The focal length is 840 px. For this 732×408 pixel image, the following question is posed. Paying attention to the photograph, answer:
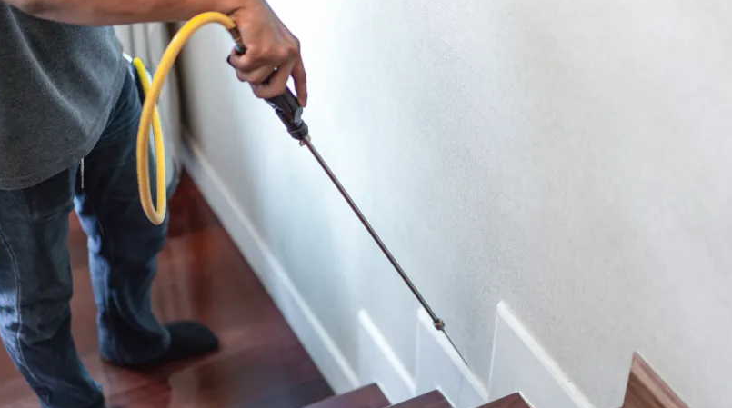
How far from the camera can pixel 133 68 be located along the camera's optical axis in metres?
1.49

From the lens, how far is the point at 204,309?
2091mm

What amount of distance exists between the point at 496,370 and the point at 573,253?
1.04 ft

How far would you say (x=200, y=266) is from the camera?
2219mm

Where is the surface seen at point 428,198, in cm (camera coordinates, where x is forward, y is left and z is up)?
(127, -10, 1)

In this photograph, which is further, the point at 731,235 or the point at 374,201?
the point at 374,201

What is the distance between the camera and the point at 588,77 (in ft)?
2.82

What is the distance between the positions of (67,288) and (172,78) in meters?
0.95

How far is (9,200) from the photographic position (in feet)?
4.21

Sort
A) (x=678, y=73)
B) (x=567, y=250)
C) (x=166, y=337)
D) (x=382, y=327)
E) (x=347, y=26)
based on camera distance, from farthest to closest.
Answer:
(x=166, y=337), (x=382, y=327), (x=347, y=26), (x=567, y=250), (x=678, y=73)

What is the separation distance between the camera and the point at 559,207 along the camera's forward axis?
0.98m

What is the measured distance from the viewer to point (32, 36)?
1169mm

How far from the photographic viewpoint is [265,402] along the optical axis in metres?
1.88

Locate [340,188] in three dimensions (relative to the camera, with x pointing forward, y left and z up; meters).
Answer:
(1.15, 0.03, 0.02)

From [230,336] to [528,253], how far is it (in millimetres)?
1120

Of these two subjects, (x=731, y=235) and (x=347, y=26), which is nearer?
(x=731, y=235)

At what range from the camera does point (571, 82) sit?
886 mm

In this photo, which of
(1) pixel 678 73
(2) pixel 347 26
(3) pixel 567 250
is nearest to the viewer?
(1) pixel 678 73

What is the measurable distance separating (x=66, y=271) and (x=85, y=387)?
324mm

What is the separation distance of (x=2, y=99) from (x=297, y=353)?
103 centimetres

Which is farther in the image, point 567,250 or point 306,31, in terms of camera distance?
point 306,31

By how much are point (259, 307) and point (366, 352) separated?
1.54 feet

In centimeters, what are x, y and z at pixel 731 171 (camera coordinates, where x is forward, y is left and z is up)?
(74, -32, 3)
